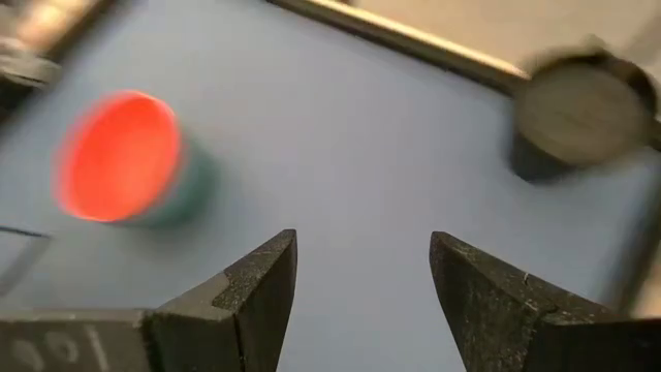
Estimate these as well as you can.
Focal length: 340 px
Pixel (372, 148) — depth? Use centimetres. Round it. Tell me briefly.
Measured from the camera, pixel (372, 148) is 42 centimetres away.
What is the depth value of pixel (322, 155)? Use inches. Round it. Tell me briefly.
The range from the camera to pixel (322, 155) is 17 inches.
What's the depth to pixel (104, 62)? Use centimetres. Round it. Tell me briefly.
Pixel (104, 62) appears at a camera distance of 57 centimetres.
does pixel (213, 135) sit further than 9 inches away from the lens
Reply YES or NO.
YES.
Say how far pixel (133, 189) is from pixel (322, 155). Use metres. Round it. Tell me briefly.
Pixel (322, 155) lies at a distance from pixel (133, 189) of about 0.24 metres.
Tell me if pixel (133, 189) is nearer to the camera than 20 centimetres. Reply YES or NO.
NO.
